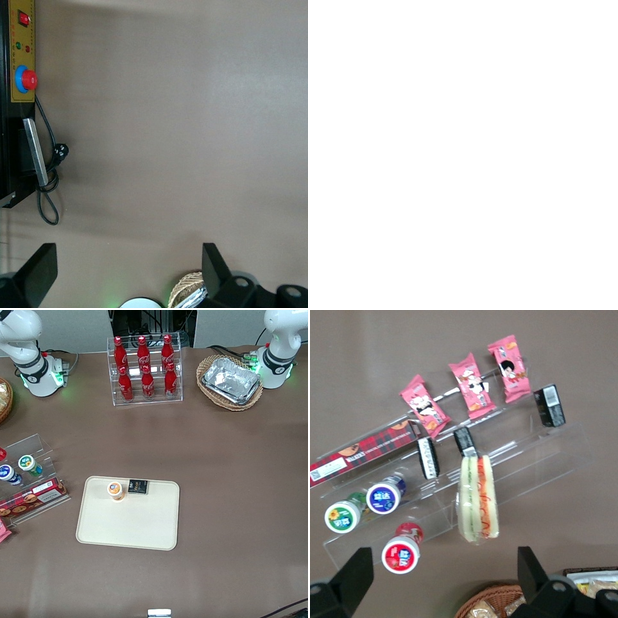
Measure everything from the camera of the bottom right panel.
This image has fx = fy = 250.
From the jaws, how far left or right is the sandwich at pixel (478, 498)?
It's 32 millimeters to the right.
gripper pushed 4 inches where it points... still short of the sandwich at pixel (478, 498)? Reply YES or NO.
YES.
